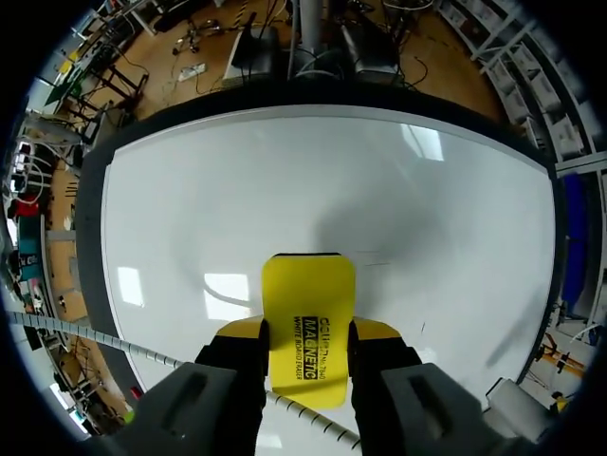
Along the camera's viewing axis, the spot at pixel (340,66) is 0.697 m out.
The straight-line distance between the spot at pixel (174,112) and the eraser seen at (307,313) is 0.283 m.
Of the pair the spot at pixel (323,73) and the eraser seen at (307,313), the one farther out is the spot at pixel (323,73).
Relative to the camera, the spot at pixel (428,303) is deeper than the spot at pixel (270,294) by 0.089 m.
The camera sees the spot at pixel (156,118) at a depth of 0.187 m.
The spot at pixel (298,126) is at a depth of 0.181 m.
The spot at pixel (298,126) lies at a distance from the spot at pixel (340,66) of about 0.871 m.
